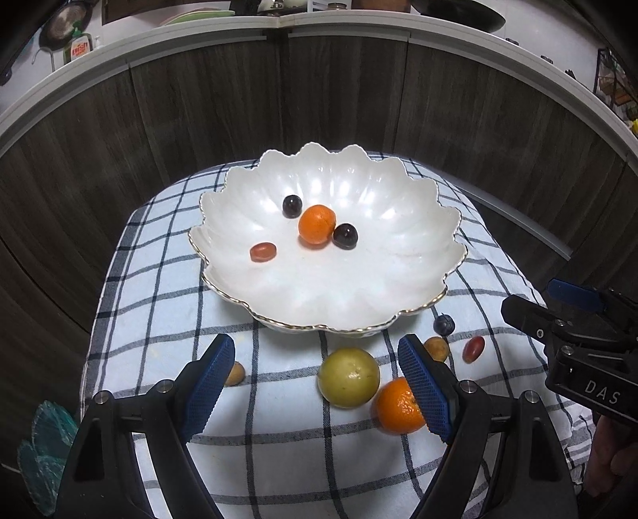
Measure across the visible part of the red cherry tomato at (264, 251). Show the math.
Real size ≈ 2.9 cm
Edge pixels: (250, 255), (276, 249)
Size in pixels = √((276 − 250)² + (255 − 249)²) = 27 px
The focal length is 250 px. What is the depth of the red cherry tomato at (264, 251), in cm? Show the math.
Distance = focal length × real size ÷ size in pixels = 250 × 2.9 ÷ 27 = 26.9 cm
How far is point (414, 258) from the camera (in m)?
0.261
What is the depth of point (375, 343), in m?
0.215
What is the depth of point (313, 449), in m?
0.154
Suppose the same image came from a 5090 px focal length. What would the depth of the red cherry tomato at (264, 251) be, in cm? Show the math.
Distance = focal length × real size ÷ size in pixels = 5090 × 2.9 ÷ 27 = 546.7 cm
